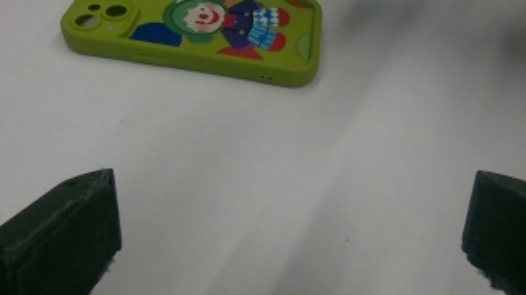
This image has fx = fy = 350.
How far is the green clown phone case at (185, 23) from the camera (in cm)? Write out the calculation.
True size ≈ 14.9 cm
Edges: (71, 5), (319, 44)
Size in pixels = √((319 − 71)² + (44 − 5)²) = 251 px
Distance = focal length × true size / size in pixels = 350 × 14.9 / 251 = 20.8 cm
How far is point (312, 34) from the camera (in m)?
0.212
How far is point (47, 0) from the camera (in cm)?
22.7
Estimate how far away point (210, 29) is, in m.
0.208
